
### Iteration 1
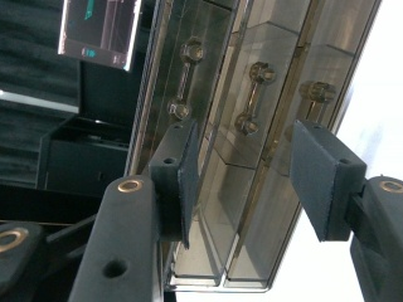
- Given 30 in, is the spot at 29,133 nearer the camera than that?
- no
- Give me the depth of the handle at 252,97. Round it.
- roughly 5 in

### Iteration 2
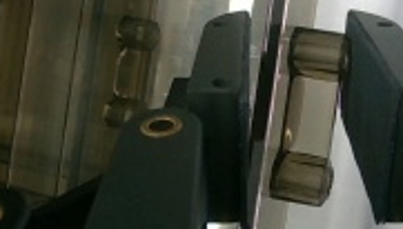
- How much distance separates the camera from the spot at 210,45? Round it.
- roughly 4 in
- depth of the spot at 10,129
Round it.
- roughly 5 in

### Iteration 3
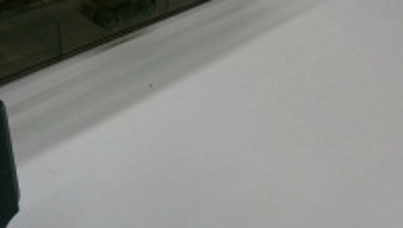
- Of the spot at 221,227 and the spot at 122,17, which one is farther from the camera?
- the spot at 122,17
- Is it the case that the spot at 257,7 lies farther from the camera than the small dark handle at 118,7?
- yes
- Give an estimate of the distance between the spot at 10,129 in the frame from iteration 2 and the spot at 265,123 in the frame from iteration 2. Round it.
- roughly 2 in
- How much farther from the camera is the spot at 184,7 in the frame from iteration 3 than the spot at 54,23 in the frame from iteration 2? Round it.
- 6 in
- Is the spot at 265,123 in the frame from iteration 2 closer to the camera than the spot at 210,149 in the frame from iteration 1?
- yes
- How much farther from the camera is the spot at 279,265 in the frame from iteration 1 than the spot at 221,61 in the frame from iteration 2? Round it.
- 3 in
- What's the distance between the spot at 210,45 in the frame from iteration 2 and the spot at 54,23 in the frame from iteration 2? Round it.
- roughly 2 in
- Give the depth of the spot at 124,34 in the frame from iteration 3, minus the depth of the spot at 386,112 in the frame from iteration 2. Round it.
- 7 in
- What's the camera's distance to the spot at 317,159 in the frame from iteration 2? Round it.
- roughly 4 in
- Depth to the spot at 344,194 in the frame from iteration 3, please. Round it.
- roughly 7 in
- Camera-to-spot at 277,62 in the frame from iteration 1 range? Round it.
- roughly 5 in
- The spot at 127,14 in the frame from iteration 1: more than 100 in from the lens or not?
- no
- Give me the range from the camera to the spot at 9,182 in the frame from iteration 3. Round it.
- roughly 3 in
